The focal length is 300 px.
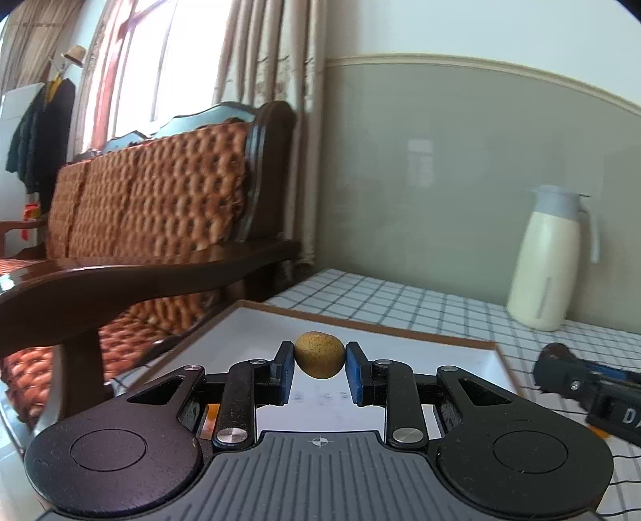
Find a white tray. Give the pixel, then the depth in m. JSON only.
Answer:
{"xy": [401, 345], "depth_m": 0.340}

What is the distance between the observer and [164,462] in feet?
0.154

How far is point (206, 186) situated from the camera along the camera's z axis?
639 mm

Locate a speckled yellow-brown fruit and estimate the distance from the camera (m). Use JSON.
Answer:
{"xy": [319, 355], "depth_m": 0.136}

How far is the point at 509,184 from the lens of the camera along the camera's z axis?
0.546 meters

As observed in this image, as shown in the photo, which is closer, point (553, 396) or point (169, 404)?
point (169, 404)

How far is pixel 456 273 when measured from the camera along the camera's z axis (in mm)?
641

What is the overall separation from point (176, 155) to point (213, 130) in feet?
0.450

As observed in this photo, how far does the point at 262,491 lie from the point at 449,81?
0.772 m

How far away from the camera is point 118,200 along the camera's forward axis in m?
0.820

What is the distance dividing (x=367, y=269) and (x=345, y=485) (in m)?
0.702

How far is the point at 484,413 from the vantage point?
0.207 feet

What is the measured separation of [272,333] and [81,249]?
1059 millimetres

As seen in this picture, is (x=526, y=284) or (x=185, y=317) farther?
(x=185, y=317)

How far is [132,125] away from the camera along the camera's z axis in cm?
121.3

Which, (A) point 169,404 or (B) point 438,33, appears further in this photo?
(B) point 438,33

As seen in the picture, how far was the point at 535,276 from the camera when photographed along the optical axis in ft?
1.476

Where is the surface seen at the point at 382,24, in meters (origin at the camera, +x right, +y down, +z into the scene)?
(0.167, -0.682, 0.583)

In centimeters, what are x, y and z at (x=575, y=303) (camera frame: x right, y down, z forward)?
(60.1, 6.3, 51.4)
